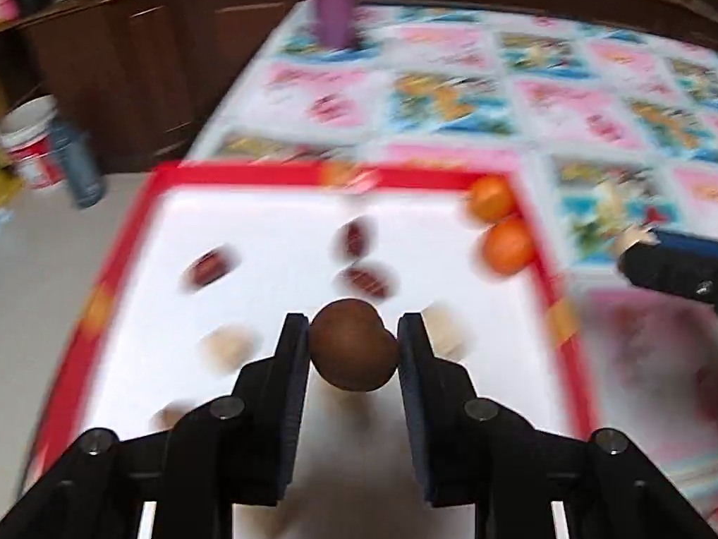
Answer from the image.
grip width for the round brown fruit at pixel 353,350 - 21mm
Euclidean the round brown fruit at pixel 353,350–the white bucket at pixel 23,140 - 1791mm
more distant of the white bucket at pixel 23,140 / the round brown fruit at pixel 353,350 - the white bucket
